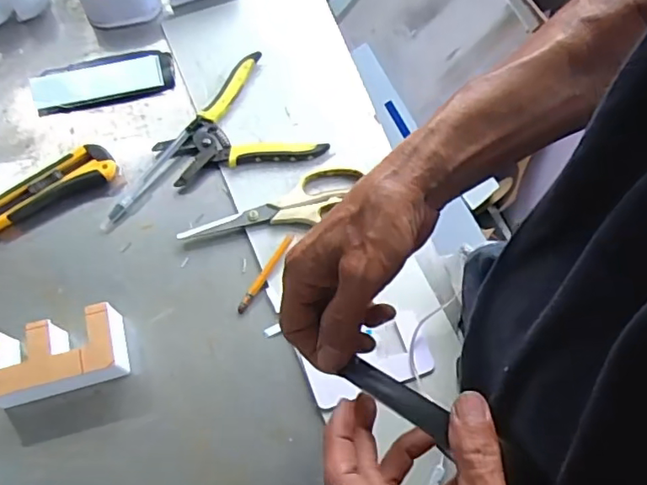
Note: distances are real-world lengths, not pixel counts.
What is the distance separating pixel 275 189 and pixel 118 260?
0.167m

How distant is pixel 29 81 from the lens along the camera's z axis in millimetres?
605

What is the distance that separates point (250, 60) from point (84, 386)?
1.211ft

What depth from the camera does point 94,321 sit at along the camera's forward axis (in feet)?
1.549

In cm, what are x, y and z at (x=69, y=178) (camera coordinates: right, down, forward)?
(-24.6, -6.2, 54.9)

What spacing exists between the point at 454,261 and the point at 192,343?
27.9 centimetres

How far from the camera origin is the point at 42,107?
1.954 ft

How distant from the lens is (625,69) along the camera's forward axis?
27.2 cm

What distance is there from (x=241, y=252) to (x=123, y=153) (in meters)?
0.165

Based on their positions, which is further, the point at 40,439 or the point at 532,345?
the point at 40,439

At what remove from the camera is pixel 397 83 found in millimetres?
1465

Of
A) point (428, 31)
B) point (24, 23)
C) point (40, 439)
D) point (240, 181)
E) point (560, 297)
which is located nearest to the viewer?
point (560, 297)

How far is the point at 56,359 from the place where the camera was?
45.7cm

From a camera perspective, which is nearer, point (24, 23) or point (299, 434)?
point (299, 434)

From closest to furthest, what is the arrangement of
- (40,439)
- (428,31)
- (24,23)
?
(40,439), (24,23), (428,31)

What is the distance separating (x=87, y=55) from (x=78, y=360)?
0.361 m

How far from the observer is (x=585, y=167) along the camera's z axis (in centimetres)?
30.1

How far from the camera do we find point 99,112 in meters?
0.602

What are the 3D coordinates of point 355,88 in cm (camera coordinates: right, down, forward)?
(3.5, -17.1, 63.0)

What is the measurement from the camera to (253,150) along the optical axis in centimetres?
57.1

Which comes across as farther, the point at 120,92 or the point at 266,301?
the point at 120,92

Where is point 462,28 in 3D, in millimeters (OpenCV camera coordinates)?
(335, -515, 1359)

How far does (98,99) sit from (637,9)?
1.655 ft
